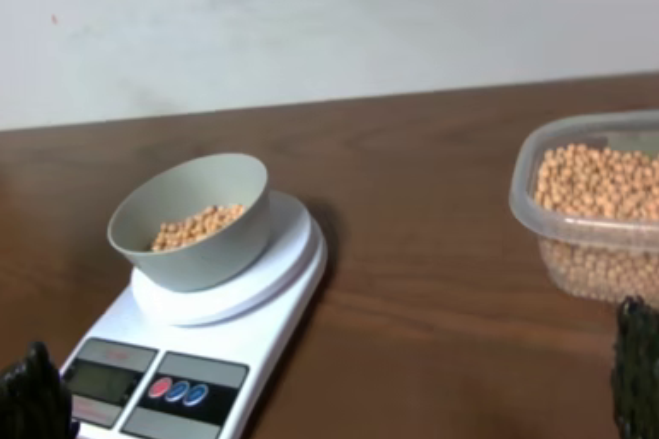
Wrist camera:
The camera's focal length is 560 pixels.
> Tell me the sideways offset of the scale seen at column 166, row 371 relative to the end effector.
left: 0.099 meters
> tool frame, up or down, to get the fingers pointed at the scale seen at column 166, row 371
down
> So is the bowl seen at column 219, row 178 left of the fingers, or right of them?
left
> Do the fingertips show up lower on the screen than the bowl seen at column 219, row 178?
yes
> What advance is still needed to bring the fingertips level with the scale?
0.198 meters
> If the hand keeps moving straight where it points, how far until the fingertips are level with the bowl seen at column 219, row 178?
0.335 meters
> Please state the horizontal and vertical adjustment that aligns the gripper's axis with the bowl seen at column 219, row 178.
left: 0.083 meters, down: 0.112 meters
